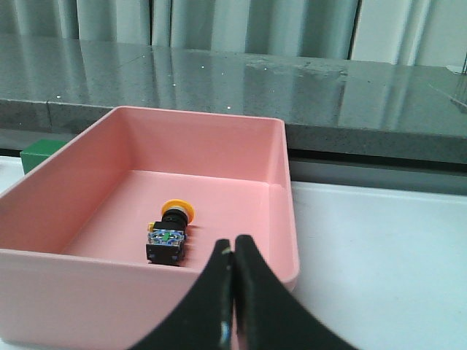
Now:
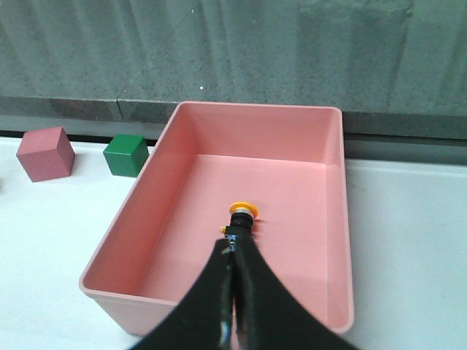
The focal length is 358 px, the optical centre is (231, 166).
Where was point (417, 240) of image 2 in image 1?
[364, 248]
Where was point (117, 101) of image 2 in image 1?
[47, 103]
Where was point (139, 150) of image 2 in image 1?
hidden
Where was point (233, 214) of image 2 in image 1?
[166, 212]
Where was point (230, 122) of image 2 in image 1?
[170, 130]
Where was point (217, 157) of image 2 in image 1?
[154, 173]
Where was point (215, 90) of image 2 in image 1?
[157, 103]
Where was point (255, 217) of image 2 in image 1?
[190, 221]
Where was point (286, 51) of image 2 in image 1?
[232, 85]
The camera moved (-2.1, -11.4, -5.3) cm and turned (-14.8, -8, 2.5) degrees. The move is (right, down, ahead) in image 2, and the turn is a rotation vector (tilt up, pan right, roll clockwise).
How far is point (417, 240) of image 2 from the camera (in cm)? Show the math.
In image 1: (364, 248)
Lens distortion: small
With the camera's turn undone = (364, 248) rotated by (14.8, 8, -2.5) degrees = (422, 149)
Disparity in y = 149 - 240 = -91 px
Pixels from centre = 149 - 166 = -17 px
Depth = (focal length * move down - pixels from centre * move ahead) / disparity = (358 * (-11.4) - (-17) * (-5.3)) / (-91) = (-4081.2 - 90.1) / (-91) = -4171.3 / (-91) = 45.8 cm
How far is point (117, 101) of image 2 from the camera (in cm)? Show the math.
In image 1: (47, 103)
Lens distortion: small
With the camera's turn undone = (47, 103) rotated by (14.8, 8, -2.5) degrees = (90, 16)
Disparity in y = 16 - 101 = -85 px
Pixels from centre = 16 - 166 = -150 px
Depth = (focal length * move down - pixels from centre * move ahead) / disparity = (358 * (-11.4) - (-150) * (-5.3)) / (-85) = (-4081.2 - 795) / (-85) = -4876.2 / (-85) = 57.4 cm
